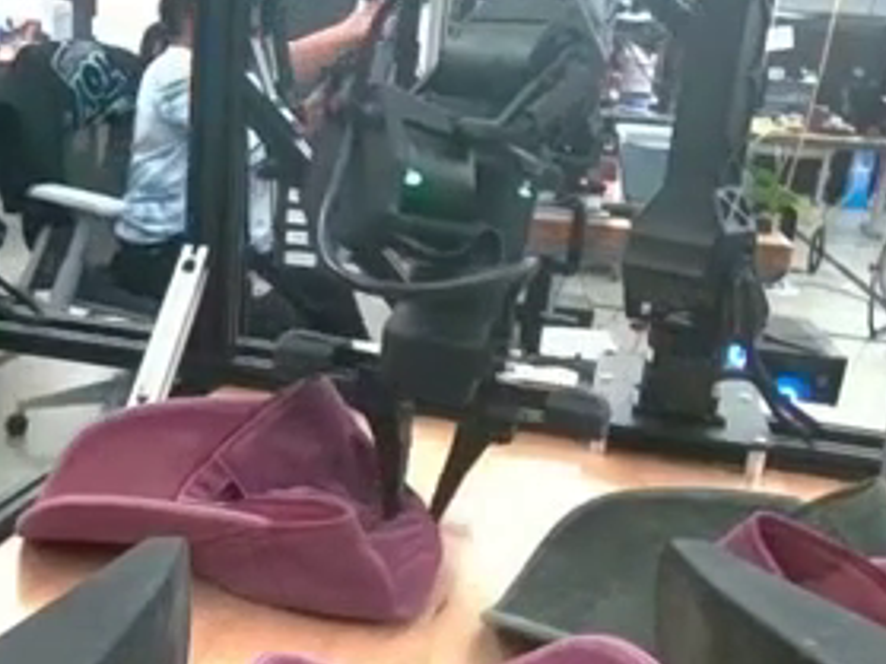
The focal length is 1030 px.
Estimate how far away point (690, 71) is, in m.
0.657
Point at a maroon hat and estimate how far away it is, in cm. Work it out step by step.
Pixel: (239, 478)
Opposite edges: (82, 435), (435, 528)
Size in the image = sqrt((435 - 82)^2 + (528 - 435)^2) = 365 px
True size: about 20.2 cm
Distance from the camera = focal length * true size / size in the image = 1030 * 20.2 / 365 = 57.0 cm
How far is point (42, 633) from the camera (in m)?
0.082
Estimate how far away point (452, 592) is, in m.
0.530
